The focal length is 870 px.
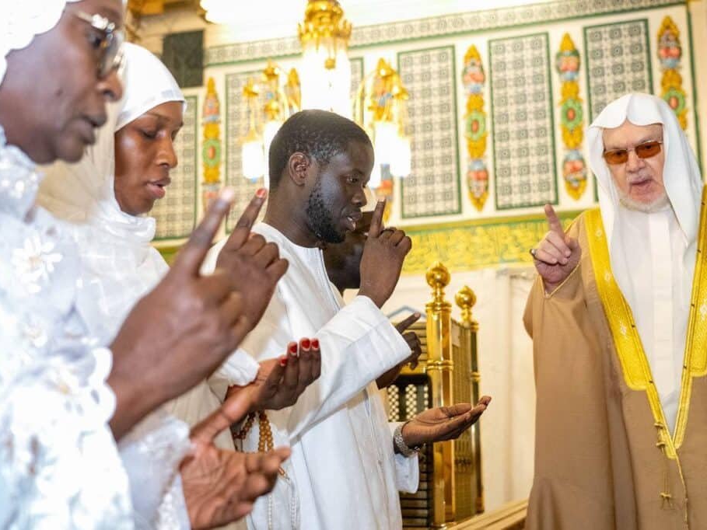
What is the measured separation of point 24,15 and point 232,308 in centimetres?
54

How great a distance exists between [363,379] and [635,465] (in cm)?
135

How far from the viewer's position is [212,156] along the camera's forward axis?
9.17m

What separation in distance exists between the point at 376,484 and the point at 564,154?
658 centimetres

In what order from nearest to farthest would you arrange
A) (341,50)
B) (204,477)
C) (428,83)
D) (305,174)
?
(204,477)
(305,174)
(341,50)
(428,83)

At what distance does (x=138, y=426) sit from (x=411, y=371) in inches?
125

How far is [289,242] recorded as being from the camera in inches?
98.8

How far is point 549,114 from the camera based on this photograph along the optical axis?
8.41 meters

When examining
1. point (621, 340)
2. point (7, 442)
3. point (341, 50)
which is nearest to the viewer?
point (7, 442)

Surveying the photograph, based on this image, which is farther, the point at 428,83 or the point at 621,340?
the point at 428,83

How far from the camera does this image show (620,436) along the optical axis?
3057 millimetres

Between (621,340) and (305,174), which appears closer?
(305,174)

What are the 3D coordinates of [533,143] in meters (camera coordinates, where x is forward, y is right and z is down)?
(8.40, 1.74, -1.17)

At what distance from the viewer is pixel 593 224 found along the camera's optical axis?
3393mm

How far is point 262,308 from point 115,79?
434 millimetres

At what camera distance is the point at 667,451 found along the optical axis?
9.56 ft

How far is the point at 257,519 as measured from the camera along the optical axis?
80.2 inches

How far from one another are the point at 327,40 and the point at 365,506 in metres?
5.10

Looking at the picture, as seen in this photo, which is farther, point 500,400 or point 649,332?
point 500,400

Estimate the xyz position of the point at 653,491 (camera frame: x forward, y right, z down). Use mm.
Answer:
(2910, 1002, 757)

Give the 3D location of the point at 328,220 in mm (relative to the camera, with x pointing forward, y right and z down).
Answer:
(2491, -71, -127)

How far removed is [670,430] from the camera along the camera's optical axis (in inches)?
117

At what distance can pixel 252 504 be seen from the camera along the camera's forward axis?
1312 millimetres
